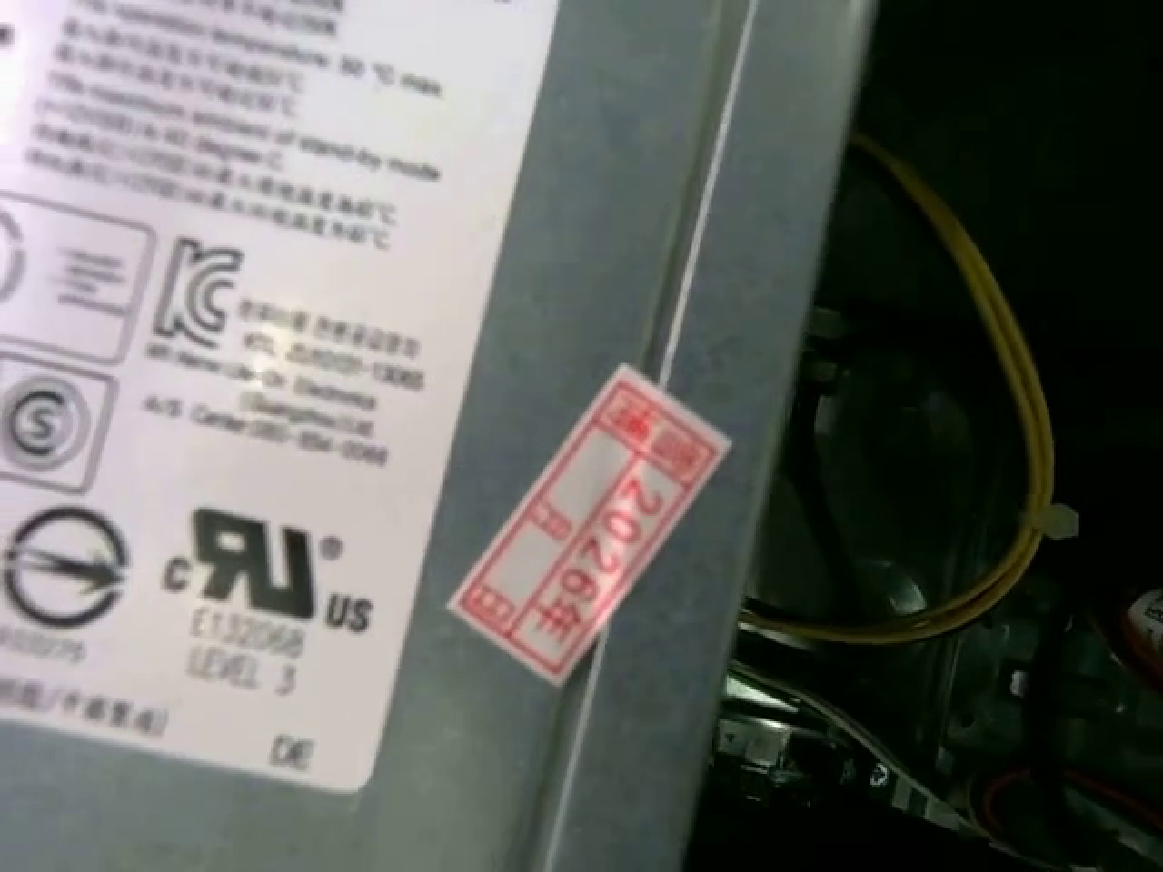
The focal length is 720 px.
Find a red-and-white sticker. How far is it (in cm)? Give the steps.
Pixel: (640, 455)
Edges: (503, 646), (678, 403)
Size in pixels = √((678 − 503)² + (646 − 403)²) = 299 px
Actual size ≈ 1.5 cm
Distance = focal length × actual size / size in pixels = 720 × 1.5 / 299 = 3.6 cm
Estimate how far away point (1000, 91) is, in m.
0.09
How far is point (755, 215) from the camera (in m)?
0.04
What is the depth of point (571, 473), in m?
0.04
